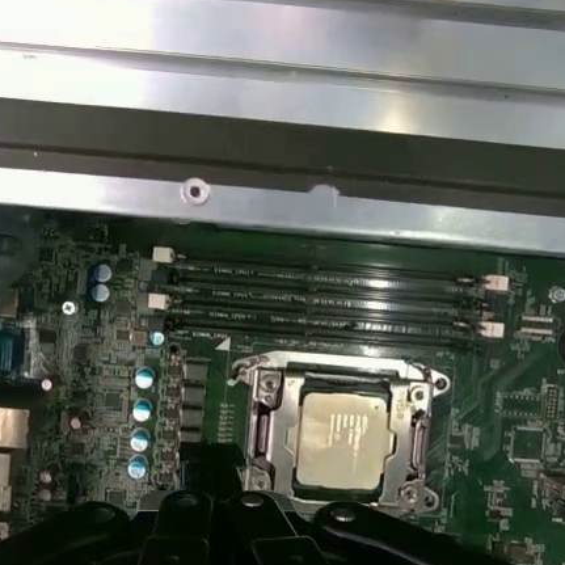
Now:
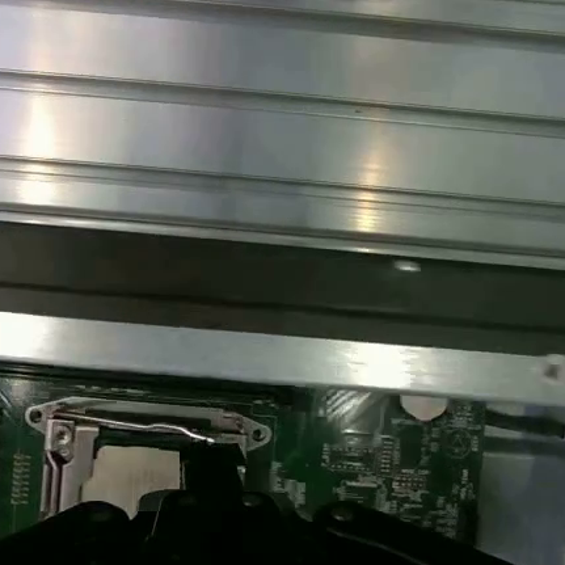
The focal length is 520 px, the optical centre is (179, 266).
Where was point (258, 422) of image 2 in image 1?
[439, 373]
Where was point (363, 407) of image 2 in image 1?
[532, 358]
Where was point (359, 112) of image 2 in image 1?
[507, 95]
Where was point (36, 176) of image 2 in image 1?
hidden
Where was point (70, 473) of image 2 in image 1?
[277, 419]
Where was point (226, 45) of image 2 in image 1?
[394, 35]
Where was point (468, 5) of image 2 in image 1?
out of view
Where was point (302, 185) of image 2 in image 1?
hidden
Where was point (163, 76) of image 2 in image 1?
[337, 63]
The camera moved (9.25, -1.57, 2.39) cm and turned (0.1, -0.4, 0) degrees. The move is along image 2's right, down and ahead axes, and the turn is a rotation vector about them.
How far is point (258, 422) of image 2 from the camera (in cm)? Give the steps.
In image 1: (439, 373)
Lens distortion: small
Corrected for the turn = (439, 373) rotated by (-0.1, 0.4, 0) degrees = (444, 374)
Disparity in x = 444 - 258 = 186 px
Pixels from centre = 444 - 179 = 265 px
Depth = (focal length × move right - pixels from centre × move ahead) / disparity = (520 × 9.25 - 265 × 2.39) / 186 = (4810 - 633.35) / 186 = 4176.65 / 186 = 22.5 cm
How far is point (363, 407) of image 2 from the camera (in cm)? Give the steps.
In image 1: (532, 358)
Lens distortion: small
Corrected for the turn = (532, 358) rotated by (-0.1, 0.4, 0) degrees = (537, 359)
Disparity in x = 537 - 363 = 174 px
Pixels from centre = 537 - 179 = 358 px
Depth = (focal length × move right - pixels from centre × move ahead) / disparity = (520 × 9.25 - 358 × 2.39) / 174 = (4810 - 855.62) / 174 = 3954.38 / 174 = 22.7 cm
